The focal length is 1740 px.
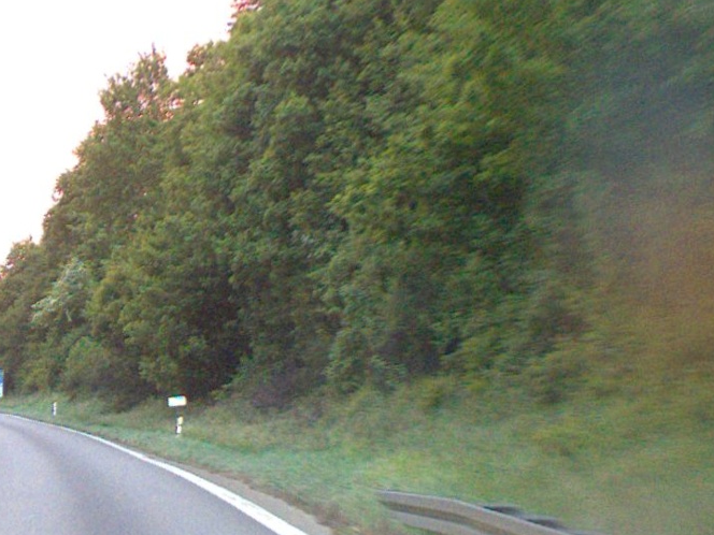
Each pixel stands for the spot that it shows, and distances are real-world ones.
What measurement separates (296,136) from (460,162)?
19205 mm

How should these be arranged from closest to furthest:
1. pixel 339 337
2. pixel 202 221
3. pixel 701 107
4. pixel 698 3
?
1. pixel 698 3
2. pixel 701 107
3. pixel 339 337
4. pixel 202 221

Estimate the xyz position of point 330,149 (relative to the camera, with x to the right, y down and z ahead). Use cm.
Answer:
(-86, -349, 5466)

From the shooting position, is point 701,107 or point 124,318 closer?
point 701,107

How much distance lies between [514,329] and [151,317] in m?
36.6

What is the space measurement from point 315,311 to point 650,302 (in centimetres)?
2554

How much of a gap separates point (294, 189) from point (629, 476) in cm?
3515

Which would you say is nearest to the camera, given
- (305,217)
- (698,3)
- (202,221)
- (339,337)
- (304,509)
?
(304,509)

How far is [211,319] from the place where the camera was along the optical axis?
233ft

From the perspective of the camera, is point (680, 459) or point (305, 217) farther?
point (305, 217)

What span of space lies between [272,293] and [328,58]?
7.97 m

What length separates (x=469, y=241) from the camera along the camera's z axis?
36306 mm

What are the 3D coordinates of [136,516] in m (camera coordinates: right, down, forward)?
(-2.76, 2.96, 21.53)

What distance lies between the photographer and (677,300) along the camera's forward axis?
26.5m

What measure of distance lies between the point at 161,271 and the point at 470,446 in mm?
43646

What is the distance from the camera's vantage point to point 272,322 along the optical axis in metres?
57.8

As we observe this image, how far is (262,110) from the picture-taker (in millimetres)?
58064

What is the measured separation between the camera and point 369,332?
44677 millimetres

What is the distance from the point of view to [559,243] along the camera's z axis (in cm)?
3143

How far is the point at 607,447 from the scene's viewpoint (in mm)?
22571

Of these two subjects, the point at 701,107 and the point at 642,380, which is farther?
the point at 701,107

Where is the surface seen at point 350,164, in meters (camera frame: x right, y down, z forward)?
(-0.25, -2.86, 51.75)

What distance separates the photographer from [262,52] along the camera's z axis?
5670 cm
